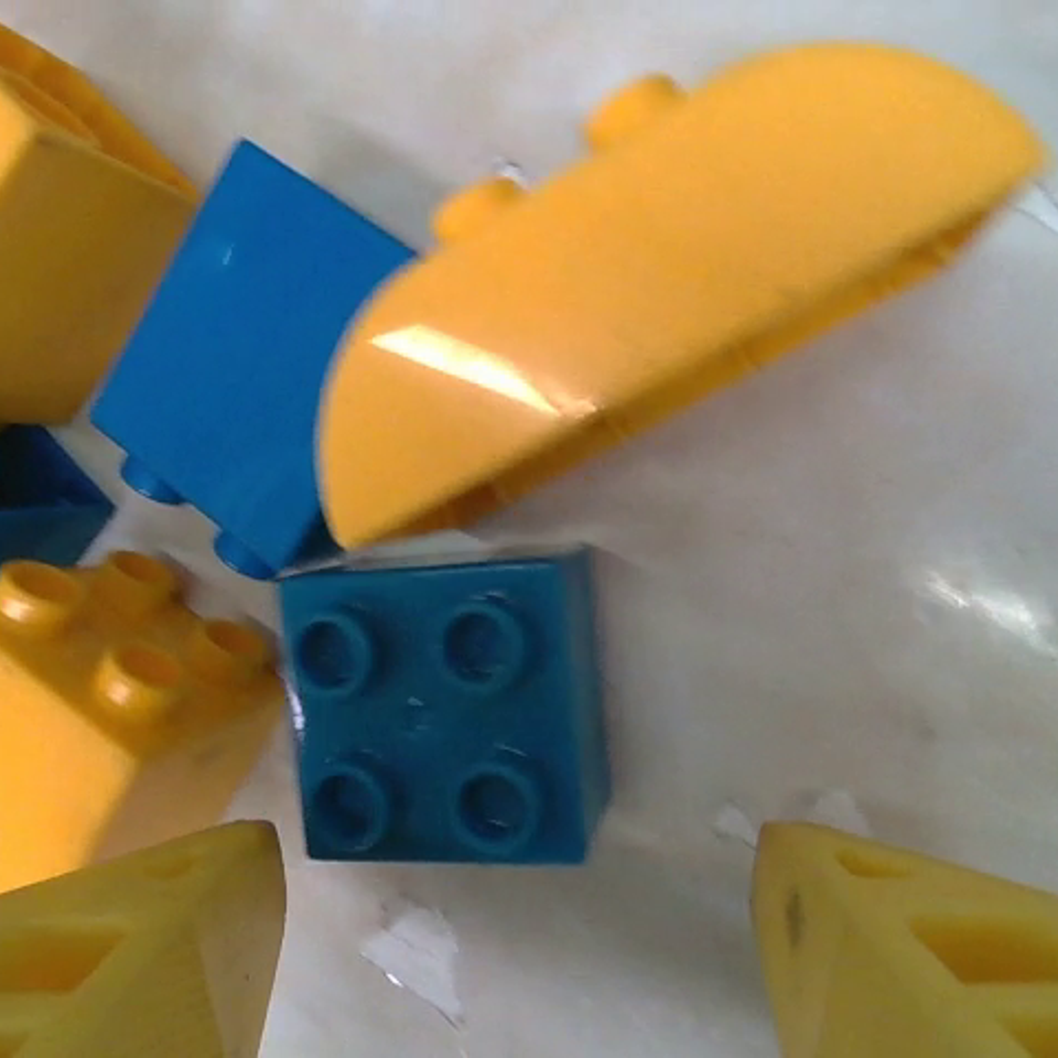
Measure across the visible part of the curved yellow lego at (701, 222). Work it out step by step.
Real size ~ 5.8 cm
Edges: (319, 429), (969, 77)
Size in the image = sqrt((969 - 319)**2 + (429 - 77)**2) = 739 px
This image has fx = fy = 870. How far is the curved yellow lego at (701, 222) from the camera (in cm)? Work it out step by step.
Depth = focal length * real size / size in the image = 870 * 5.8 / 739 = 6.8 cm
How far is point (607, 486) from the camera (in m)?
0.103
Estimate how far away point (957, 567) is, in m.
0.094
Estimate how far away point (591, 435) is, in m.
0.099
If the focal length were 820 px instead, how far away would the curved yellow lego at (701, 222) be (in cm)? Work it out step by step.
Depth = focal length * real size / size in the image = 820 * 5.8 / 739 = 6.4 cm
